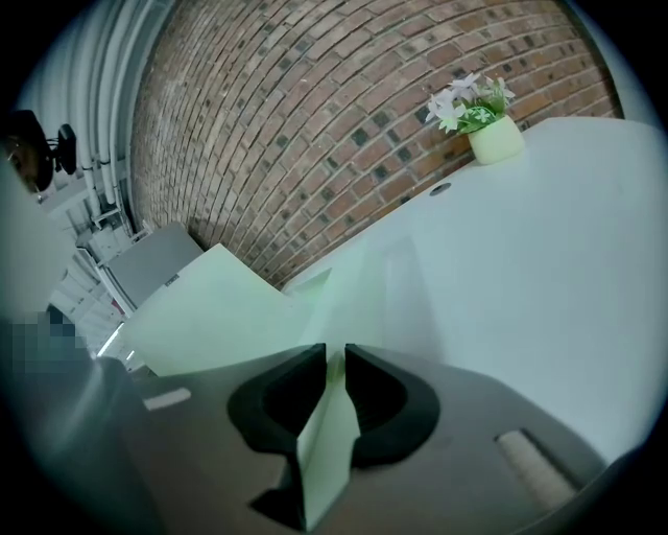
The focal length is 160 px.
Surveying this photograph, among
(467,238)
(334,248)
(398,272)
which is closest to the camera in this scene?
(467,238)

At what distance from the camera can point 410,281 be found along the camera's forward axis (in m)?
0.20

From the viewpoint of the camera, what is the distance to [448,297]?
141 mm

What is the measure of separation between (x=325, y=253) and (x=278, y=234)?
22.4cm

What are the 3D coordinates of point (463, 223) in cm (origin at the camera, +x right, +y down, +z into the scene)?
(19.5, -6.5, 19.4)

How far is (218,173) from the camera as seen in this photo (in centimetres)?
54.9

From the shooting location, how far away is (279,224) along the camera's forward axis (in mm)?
627

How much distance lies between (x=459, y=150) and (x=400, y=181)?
199 mm

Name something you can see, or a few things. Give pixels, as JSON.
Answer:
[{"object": "lid", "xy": [209, 315]}]

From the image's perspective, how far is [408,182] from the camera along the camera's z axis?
413 millimetres

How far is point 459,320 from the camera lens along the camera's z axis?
0.12 metres

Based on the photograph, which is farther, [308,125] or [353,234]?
[353,234]

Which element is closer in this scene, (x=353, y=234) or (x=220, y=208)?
(x=353, y=234)

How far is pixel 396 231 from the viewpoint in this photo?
0.34 m

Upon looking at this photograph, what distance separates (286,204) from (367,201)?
0.30 m

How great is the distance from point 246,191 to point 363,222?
49.2cm

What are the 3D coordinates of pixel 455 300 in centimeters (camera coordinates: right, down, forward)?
(12.0, 3.4, 13.2)

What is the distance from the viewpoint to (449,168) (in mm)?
351
